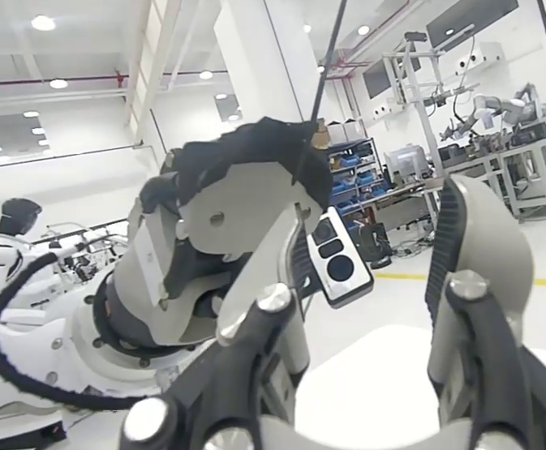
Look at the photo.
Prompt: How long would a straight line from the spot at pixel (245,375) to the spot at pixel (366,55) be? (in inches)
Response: Around 262.9 inches

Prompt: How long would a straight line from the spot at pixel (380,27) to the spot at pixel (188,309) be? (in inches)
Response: Around 262.1 inches

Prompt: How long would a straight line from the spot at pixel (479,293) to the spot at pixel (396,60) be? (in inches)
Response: Around 184.8 inches

